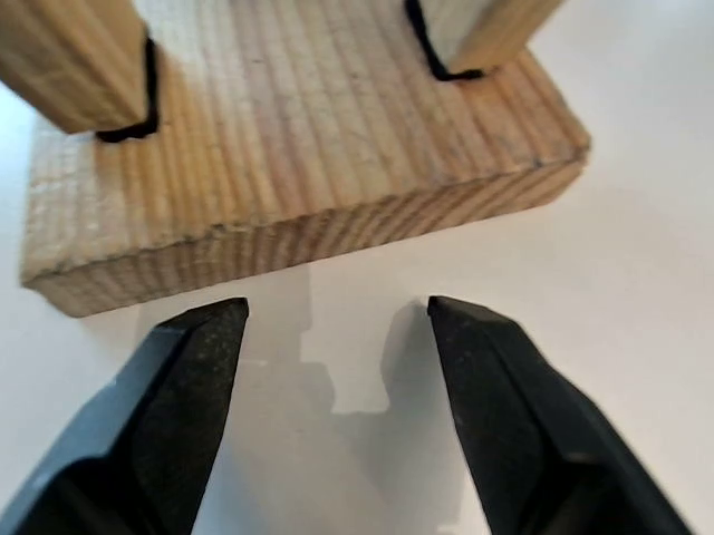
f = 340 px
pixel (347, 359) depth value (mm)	104
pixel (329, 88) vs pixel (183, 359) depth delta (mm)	41
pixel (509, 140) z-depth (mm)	103
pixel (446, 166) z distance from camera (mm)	99
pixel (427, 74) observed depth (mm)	111
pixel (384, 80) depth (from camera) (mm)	109
